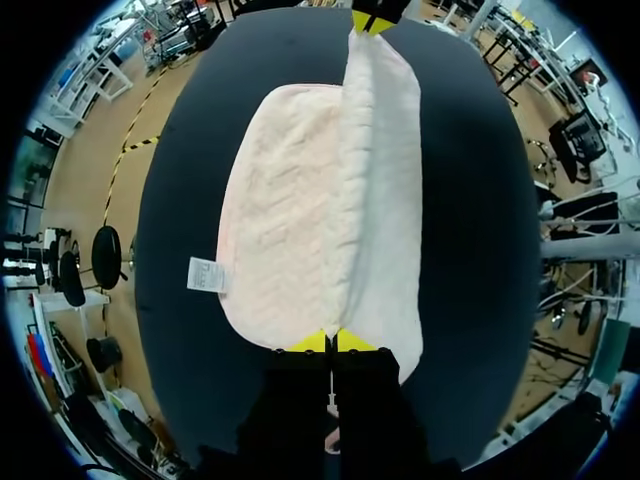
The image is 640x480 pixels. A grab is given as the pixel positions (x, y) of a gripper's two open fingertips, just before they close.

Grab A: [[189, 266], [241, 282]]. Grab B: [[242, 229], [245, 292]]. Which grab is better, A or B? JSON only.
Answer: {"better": "A", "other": "misses"}

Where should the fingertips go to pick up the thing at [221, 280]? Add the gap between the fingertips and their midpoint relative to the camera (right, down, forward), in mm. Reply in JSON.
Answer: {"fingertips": [[211, 244], [216, 304]], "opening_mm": 62, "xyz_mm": [-119, 27, 194]}

